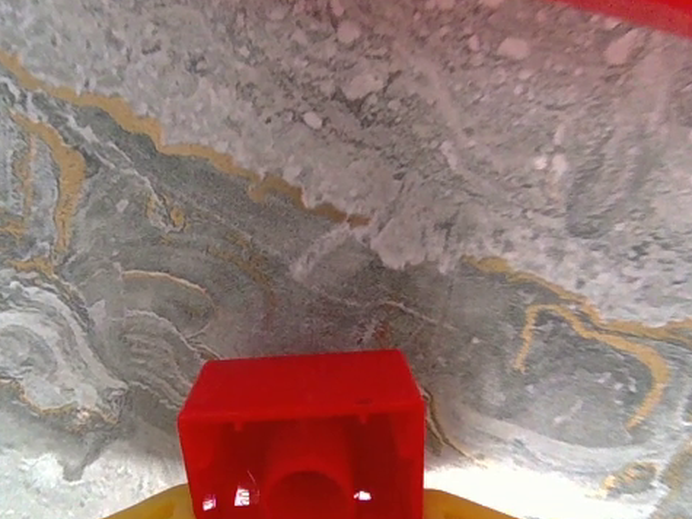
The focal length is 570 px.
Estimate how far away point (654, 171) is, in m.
0.088
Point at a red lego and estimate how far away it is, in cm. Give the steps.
Location: (303, 446)
Edges: (193, 504), (421, 504)
Apparent size = 421 - 193 = 228 px
Real size ≈ 3.1 cm
Depth = focal length · real size / apparent size = 570 · 3.1 / 228 = 7.8 cm
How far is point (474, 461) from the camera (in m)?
0.104
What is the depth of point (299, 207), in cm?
9.2
